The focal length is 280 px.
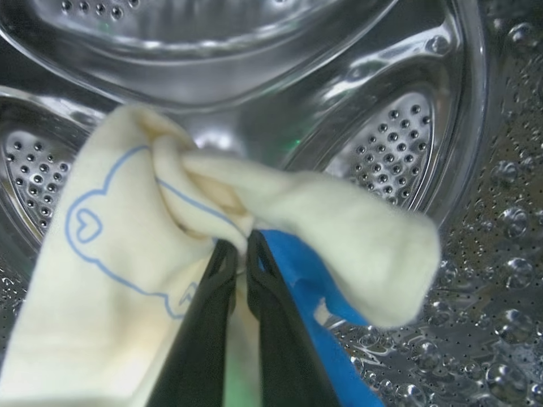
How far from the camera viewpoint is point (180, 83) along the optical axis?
22.4 cm

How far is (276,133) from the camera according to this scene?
9.96 inches

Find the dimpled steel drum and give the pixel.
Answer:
(387, 142)

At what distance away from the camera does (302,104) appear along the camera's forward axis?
24.6 centimetres

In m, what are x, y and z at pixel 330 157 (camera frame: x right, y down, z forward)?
(0.056, -0.043, 0.273)

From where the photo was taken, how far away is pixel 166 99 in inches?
8.92

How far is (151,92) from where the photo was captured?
0.731 ft

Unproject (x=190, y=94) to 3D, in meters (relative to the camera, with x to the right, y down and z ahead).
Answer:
(-0.068, -0.092, 0.228)

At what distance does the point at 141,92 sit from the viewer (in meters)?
0.220

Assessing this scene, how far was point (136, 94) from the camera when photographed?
0.220 m

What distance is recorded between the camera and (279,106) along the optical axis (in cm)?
24.3
